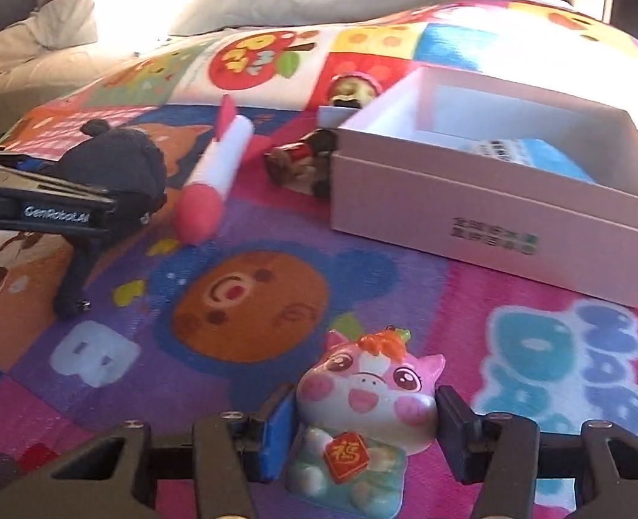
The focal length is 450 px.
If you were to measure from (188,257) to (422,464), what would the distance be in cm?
17.7

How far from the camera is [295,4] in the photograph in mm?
1360

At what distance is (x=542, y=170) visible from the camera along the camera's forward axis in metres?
0.199

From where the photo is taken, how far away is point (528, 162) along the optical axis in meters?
0.252

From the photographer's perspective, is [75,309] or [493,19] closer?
[75,309]

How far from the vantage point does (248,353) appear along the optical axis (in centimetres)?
20.2

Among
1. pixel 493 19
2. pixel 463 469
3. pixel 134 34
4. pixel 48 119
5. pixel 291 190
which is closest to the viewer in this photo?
pixel 463 469

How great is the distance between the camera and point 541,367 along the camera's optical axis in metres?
0.186

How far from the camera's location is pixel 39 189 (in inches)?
6.94

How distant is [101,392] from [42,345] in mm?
58

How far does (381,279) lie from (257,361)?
81 millimetres

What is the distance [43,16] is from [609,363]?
8.561 feet

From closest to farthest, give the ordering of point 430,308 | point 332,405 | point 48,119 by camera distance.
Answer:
point 332,405 < point 430,308 < point 48,119

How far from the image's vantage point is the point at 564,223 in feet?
0.675

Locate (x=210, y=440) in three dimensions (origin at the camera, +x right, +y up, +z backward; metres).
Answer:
(-0.021, -0.033, -0.079)

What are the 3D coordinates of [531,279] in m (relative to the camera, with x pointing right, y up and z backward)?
(0.118, -0.010, -0.234)

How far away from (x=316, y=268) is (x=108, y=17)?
2059 mm

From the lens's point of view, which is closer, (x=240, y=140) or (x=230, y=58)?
(x=240, y=140)

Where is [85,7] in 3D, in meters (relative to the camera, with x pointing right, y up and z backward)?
(-1.115, 1.179, -1.684)

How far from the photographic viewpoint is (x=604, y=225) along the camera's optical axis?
0.639 ft

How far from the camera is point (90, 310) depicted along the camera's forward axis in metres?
0.231

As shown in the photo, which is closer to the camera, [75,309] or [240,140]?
[75,309]

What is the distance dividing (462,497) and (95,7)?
2.269 meters
